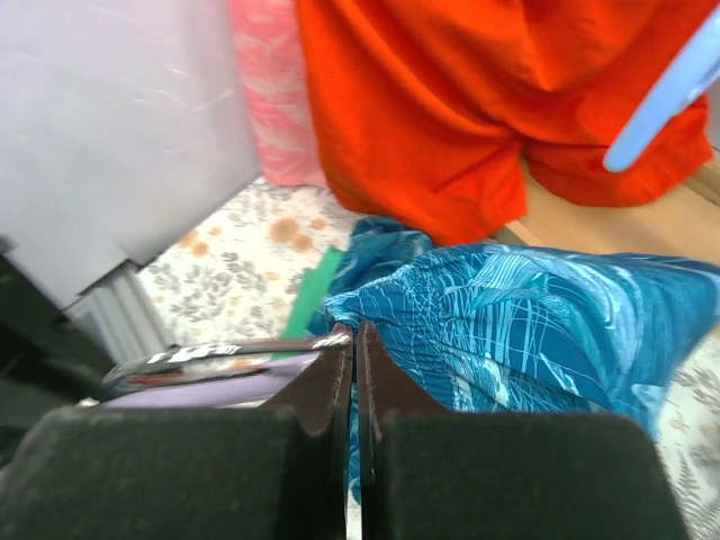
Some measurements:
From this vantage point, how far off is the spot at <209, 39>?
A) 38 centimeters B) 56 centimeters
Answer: B)
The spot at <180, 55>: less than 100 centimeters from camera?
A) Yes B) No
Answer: A)
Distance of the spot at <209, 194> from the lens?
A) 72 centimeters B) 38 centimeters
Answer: A)
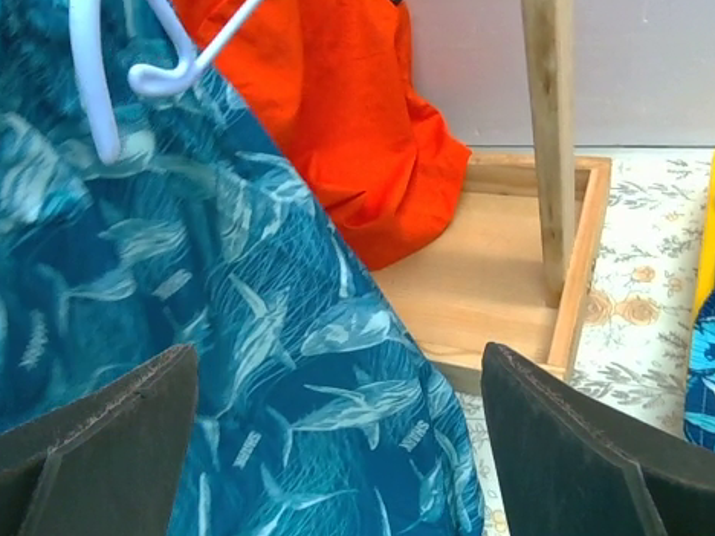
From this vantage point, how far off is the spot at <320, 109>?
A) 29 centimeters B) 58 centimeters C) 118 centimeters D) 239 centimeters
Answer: B)
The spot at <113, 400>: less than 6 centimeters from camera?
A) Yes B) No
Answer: B)
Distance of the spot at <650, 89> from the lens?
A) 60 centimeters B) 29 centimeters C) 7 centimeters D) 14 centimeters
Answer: A)
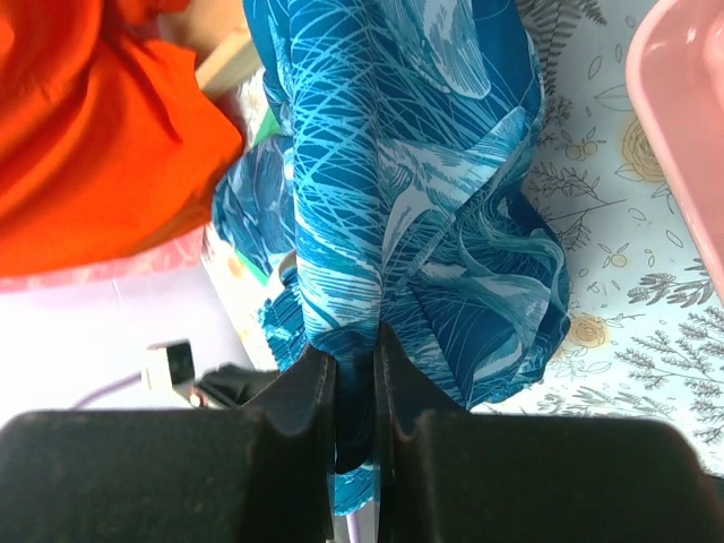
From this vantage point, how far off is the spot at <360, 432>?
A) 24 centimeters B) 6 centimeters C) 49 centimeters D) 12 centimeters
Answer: D)
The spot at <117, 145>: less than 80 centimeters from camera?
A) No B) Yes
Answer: B)
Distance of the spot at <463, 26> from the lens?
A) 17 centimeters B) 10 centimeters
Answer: A)
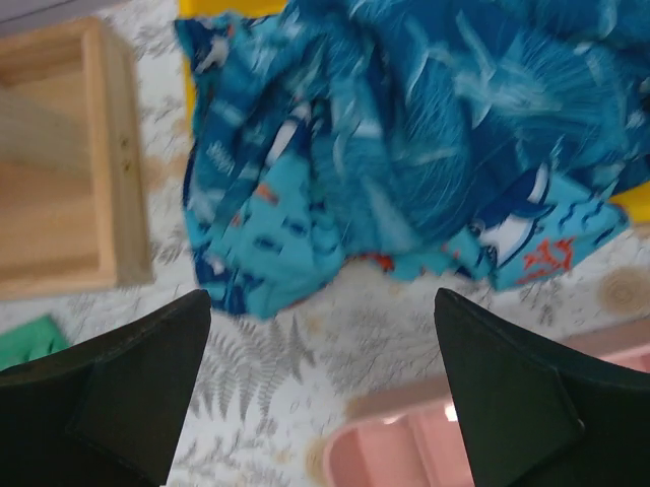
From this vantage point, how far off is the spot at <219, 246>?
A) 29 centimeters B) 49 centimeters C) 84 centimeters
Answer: A)
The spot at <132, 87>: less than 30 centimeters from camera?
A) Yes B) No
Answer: B)
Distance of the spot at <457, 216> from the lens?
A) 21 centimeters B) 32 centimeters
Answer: A)
